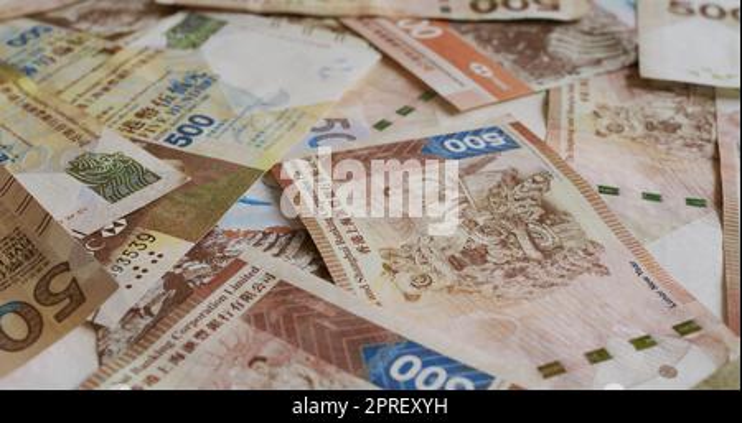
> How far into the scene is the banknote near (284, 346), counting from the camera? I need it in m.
Roughly 0.333 m
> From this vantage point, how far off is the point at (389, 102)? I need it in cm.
Roughly 41.4 cm
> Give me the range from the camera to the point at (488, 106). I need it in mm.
Roughly 415 mm
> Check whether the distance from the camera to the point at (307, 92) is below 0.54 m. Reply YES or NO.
YES
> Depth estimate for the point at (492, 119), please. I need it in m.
Roughly 0.403 m
